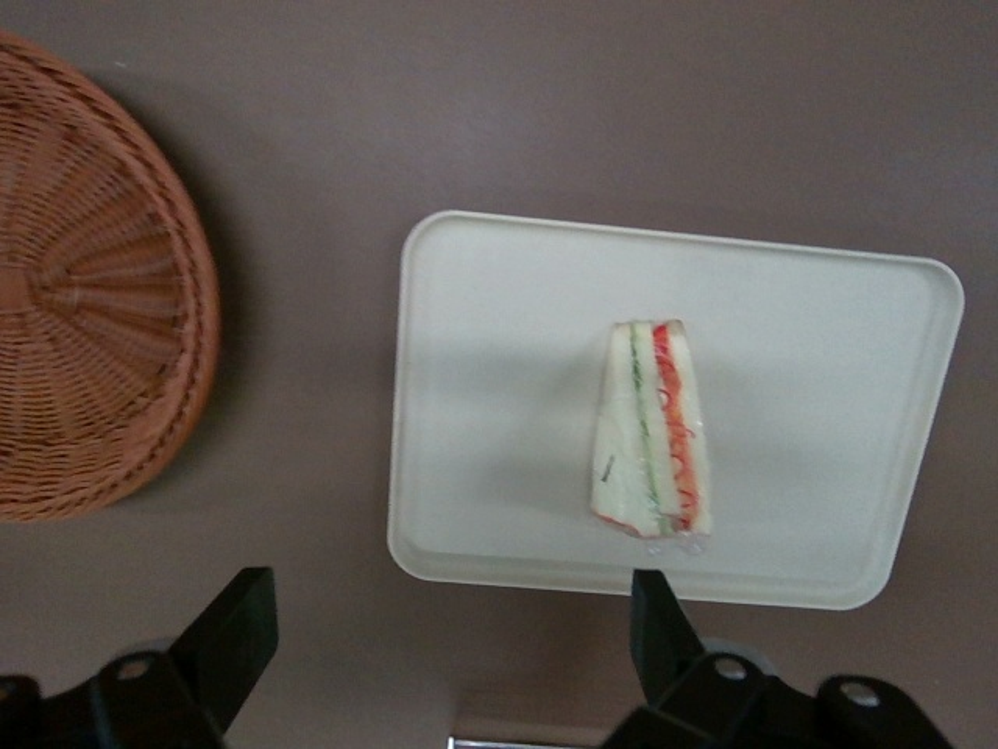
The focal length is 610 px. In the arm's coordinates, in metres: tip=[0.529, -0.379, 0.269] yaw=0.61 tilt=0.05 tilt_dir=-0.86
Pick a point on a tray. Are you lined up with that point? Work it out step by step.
Tray: pixel (499, 406)
Where the gripper would land: (481, 376)
Offset right in the image ≈ 0.012 m
Offset up in the image ≈ -0.021 m
Image right, in the arm's axes = (cos(yaw), sin(yaw)) = (cos(0.61), sin(0.61)) = (0.820, 0.573)
Image up, in the arm's axes = (-sin(yaw), cos(yaw)) = (-0.573, 0.820)
Move = offset right · image right + offset up · image up = 0.012 · (0.820, 0.573) + (-0.021) · (-0.573, 0.820) = (0.022, -0.010) m
New position = tip + move = (0.529, -0.379) + (0.022, -0.010) = (0.551, -0.389) m
Distance to move = √(0.022² + (-0.010)²) = 0.024 m
Lined up (within 0.02 m)? 0.024 ≥ 0.02, so no
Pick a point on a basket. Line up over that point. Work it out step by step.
Basket: pixel (94, 312)
Where the gripper would land: (481, 376)
Offset right in the image ≈ -0.253 m
Offset up in the image ≈ 0.050 m
Image right, in the arm's axes = (cos(yaw), sin(yaw)) = (cos(0.61), sin(0.61)) = (0.820, 0.573)
Image up, in the arm's axes = (-sin(yaw), cos(yaw)) = (-0.573, 0.820)
Move = offset right · image right + offset up · image up = -0.253 · (0.820, 0.573) + 0.050 · (-0.573, 0.820) = (-0.236, -0.104) m
New position = tip + move = (0.529, -0.379) + (-0.236, -0.104) = (0.293, -0.483) m
Distance to move = √((-0.236)² + (-0.104)²) = 0.258 m
Lined up before the move (within 0.02 m)? 0.258 ≥ 0.02, so no
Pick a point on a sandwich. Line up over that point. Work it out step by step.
Sandwich: pixel (654, 428)
Where the gripper would land: (481, 376)
Offset right in the image ≈ 0.108 m
Offset up in the image ≈ -0.023 m
Image right, in the arm's axes = (cos(yaw), sin(yaw)) = (cos(0.61), sin(0.61)) = (0.820, 0.573)
Image up, in the arm's axes = (-sin(yaw), cos(yaw)) = (-0.573, 0.820)
Move = offset right · image right + offset up · image up = 0.108 · (0.820, 0.573) + (-0.023) · (-0.573, 0.820) = (0.102, 0.043) m
New position = tip + move = (0.529, -0.379) + (0.102, 0.043) = (0.631, -0.336) m
Distance to move = √(0.102² + 0.043²) = 0.111 m
Lined up before the move (within 0.02 m)? 0.111 ≥ 0.02, so no
